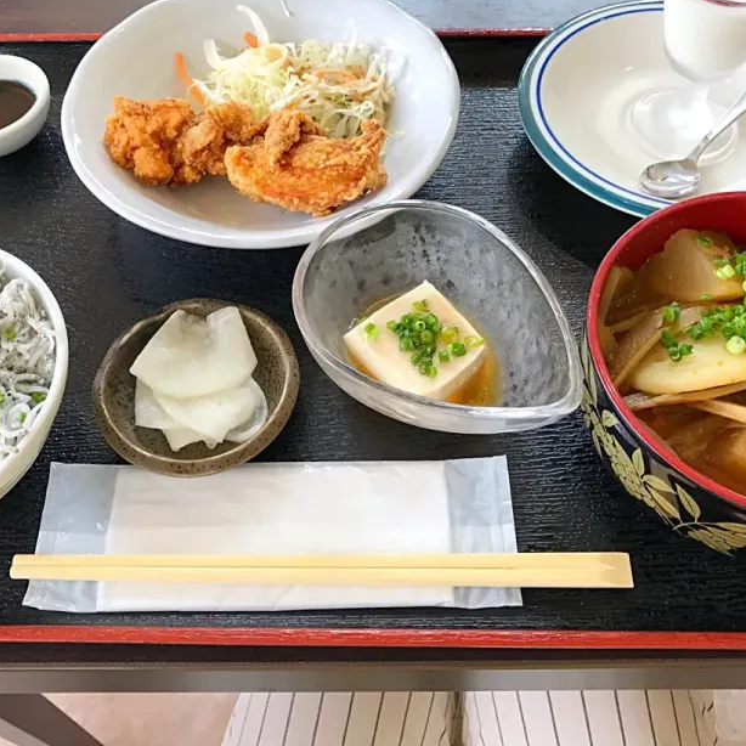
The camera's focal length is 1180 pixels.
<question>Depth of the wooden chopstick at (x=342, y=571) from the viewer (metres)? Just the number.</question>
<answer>0.394</answer>
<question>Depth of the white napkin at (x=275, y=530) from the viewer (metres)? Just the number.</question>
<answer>0.410</answer>
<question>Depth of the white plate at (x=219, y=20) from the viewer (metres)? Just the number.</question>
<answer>0.548</answer>
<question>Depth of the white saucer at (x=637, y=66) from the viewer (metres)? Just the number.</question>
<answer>0.549</answer>
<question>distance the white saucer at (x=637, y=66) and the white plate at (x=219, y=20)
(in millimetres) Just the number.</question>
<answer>196</answer>
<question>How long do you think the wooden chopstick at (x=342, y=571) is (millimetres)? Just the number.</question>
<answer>207</answer>
